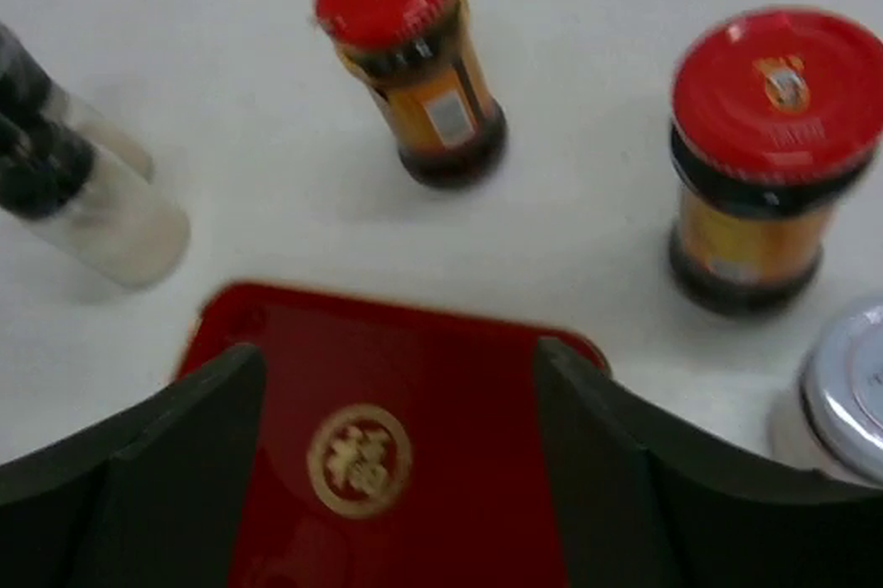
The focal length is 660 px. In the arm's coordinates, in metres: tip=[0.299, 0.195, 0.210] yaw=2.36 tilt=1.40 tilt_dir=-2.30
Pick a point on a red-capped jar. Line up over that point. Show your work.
Red-capped jar: pixel (788, 89)
Spot straight below the gripper: (541, 503)
Offset right in the picture ~ 0.112 m
Offset up in the picture ~ 0.093 m
Picture right, in the arm's axes = (cos(yaw), sin(yaw)) = (cos(2.36), sin(2.36)) = (-0.710, 0.704)
Picture up, in the arm's axes = (-sin(yaw), cos(yaw)) = (-0.704, -0.710)
Move = offset right * picture right + offset up * picture up = 0.112 * (-0.710, 0.704) + 0.093 * (-0.704, -0.710) = (-0.145, 0.013) m
Goal = tip + move = (0.299, 0.195) + (-0.145, 0.013) = (0.154, 0.208) m
Distance to move = sqrt((-0.145)**2 + 0.013**2) = 0.146 m
Lined up before the move (within 0.02 m)? 0.146 >= 0.02, so no
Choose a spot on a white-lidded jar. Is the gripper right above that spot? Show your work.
White-lidded jar: pixel (865, 417)
Spot straight below the gripper: (541, 503)
Offset right in the picture ~ 0.114 m
Offset up in the picture ~ 0.000 m
Picture right, in the arm's axes = (cos(yaw), sin(yaw)) = (cos(2.36), sin(2.36)) = (-0.710, 0.704)
Picture up, in the arm's axes = (-sin(yaw), cos(yaw)) = (-0.704, -0.710)
Move = offset right * picture right + offset up * picture up = 0.114 * (-0.710, 0.704) + 0.000 * (-0.704, -0.710) = (-0.081, 0.080) m
Goal = tip + move = (0.299, 0.195) + (-0.081, 0.080) = (0.218, 0.275) m
Distance to move = sqrt((-0.081)**2 + 0.080**2) = 0.114 m
Lined up (within 0.02 m)? 0.114 >= 0.02, so no
